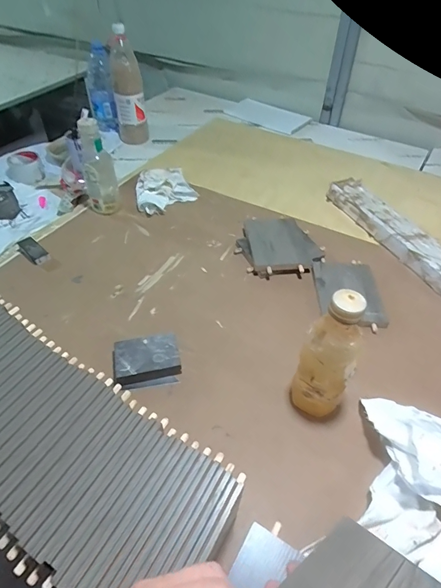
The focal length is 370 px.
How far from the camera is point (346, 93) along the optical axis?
1251 millimetres

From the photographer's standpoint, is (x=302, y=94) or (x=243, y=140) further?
(x=302, y=94)

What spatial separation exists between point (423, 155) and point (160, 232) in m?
0.913

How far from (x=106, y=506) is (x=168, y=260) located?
1.641 feet

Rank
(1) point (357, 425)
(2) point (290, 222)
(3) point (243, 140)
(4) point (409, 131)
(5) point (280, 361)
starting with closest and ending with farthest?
(1) point (357, 425)
(5) point (280, 361)
(2) point (290, 222)
(3) point (243, 140)
(4) point (409, 131)

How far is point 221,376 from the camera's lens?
0.596 metres

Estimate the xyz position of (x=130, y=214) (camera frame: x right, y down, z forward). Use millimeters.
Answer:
(-214, -187, 884)

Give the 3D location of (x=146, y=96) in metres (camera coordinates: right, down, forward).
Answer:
(-0.301, -0.805, 1.524)

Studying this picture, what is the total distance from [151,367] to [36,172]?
0.728 meters

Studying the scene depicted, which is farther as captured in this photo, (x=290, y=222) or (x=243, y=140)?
(x=243, y=140)

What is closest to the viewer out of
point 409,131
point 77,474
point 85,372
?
point 77,474

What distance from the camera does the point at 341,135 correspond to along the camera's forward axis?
1.262m

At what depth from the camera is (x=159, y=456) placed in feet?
1.302

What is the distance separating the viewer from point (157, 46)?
1.384 meters

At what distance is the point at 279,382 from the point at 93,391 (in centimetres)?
28.2

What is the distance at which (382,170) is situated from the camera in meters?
1.033

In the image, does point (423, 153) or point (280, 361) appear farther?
point (423, 153)

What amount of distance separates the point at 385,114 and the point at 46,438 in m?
1.356

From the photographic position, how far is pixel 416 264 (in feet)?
2.541

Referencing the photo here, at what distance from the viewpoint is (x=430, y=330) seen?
0.684 m

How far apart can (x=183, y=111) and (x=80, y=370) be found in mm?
1215

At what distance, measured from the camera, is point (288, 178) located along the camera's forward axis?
1.025 metres

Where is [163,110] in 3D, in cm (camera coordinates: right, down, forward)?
(-21.9, -70.9, 144.8)
